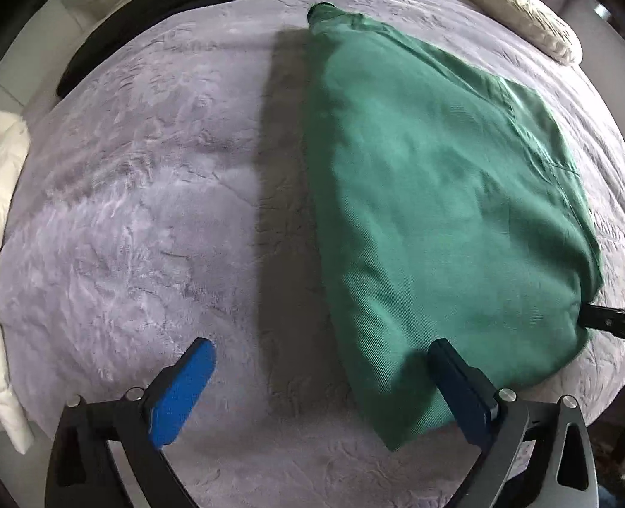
Prompt: Guess how far the green garment at (434, 215) is from the lens. Use centimeters.
Response: 12.0

Prompt: What's the distance between the point at (413, 357) and the point at (525, 227), in centimeters?
Response: 12.1

Prompt: For this image, determine the depth of the point at (320, 375). Use centimeters.
Response: 14.2

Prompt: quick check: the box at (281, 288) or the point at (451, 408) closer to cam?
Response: Not in the image

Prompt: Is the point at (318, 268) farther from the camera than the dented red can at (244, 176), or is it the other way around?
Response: Not visible

Prompt: Estimate the real-world distance between the point at (529, 311) and the grey plush blanket at (152, 190). Use centimeters.
Response: 28.4

